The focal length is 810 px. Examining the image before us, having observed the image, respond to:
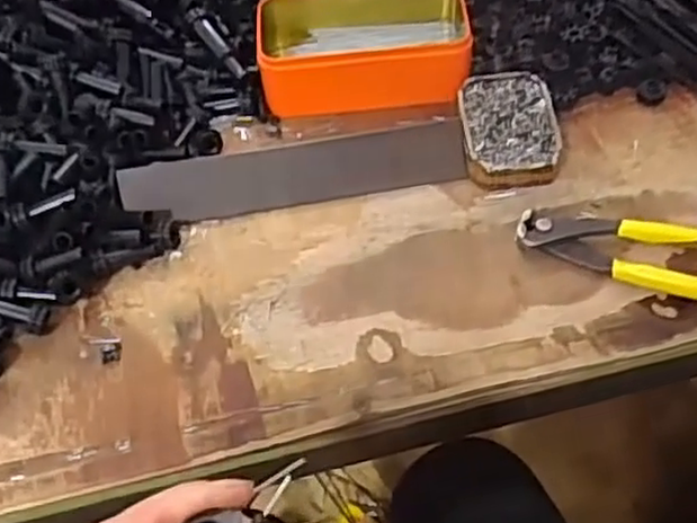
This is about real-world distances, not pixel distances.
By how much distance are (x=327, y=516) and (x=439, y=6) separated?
2.452 ft

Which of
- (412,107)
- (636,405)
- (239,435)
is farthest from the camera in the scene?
(636,405)

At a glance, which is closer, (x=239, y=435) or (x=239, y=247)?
(x=239, y=435)

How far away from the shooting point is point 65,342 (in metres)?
0.47

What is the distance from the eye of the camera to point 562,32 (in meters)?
0.56

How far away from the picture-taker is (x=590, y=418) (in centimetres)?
93.1

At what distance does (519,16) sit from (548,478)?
585 millimetres

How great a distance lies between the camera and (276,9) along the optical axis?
59.2 cm

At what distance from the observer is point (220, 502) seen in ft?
0.75

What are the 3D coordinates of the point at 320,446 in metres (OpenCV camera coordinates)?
(-0.015, 0.100, 0.432)

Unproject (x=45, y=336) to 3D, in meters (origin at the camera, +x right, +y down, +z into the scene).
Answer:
(-0.174, 0.044, 0.474)

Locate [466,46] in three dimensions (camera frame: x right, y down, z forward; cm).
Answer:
(7.9, -14.2, 54.1)

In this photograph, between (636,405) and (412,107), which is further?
(636,405)

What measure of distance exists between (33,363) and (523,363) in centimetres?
27.6

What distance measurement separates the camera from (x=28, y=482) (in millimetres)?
421

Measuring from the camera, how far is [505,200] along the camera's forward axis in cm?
51.3

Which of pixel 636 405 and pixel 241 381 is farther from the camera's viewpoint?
pixel 636 405

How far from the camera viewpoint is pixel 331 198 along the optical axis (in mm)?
527

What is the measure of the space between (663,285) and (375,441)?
187mm

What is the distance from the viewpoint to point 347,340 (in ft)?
1.51

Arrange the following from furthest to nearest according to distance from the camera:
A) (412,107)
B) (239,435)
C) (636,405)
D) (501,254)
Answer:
(636,405) → (412,107) → (501,254) → (239,435)

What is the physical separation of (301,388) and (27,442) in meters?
0.15

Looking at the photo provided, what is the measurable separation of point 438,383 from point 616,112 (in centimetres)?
24.0
